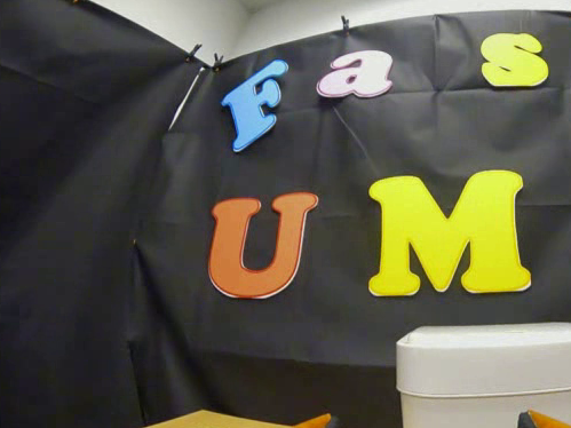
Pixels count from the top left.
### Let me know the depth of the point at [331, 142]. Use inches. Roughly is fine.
35

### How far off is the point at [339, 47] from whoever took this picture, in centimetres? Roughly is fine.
103

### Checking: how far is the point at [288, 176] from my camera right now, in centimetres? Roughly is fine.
91

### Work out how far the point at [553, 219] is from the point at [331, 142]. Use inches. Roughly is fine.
22

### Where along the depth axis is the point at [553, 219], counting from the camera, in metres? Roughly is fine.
0.57

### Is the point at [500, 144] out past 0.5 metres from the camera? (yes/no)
yes

